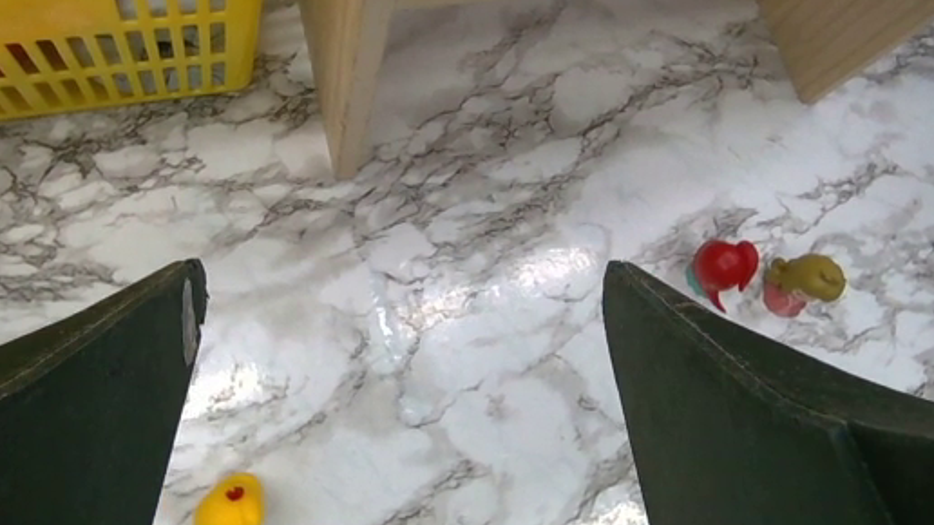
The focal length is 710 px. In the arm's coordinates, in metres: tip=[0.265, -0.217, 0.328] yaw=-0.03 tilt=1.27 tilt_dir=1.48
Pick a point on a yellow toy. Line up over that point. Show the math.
Yellow toy: pixel (228, 516)
Where the gripper would land: (326, 411)
Gap right in the image: about -0.048 m
Gap up in the image: about -0.056 m
Image right, in the arm's axes = (cos(yaw), sin(yaw)) = (cos(-0.03), sin(-0.03)) = (1.000, -0.030)
Image up, in the arm's axes = (-sin(yaw), cos(yaw)) = (0.030, 1.000)
Move = gap right * image right + gap up * image up = -0.048 * (1.000, -0.030) + (-0.056) * (0.030, 1.000) = (-0.050, -0.055) m
Target = tip + move = (0.265, -0.217) + (-0.050, -0.055) = (0.215, -0.272) m
Distance to move = sqrt((-0.050)^2 + (-0.055)^2) = 0.074 m
Already lined up (within 0.02 m)? 0.074 >= 0.02, so no
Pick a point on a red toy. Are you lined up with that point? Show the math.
Red toy: pixel (723, 265)
Where the gripper would land: (326, 411)
Gap right in the image: about 0.251 m
Gap up in the image: about 0.091 m
Image right, in the arm's axes = (cos(yaw), sin(yaw)) = (cos(-0.03), sin(-0.03)) = (1.000, -0.030)
Image up, in the arm's axes = (-sin(yaw), cos(yaw)) = (0.030, 1.000)
Move = gap right * image right + gap up * image up = 0.251 * (1.000, -0.030) + 0.091 * (0.030, 1.000) = (0.254, 0.083) m
Target = tip + move = (0.265, -0.217) + (0.254, 0.083) = (0.519, -0.134) m
Distance to move = sqrt(0.254^2 + 0.083^2) = 0.267 m
Lined up (within 0.02 m)? 0.267 >= 0.02, so no
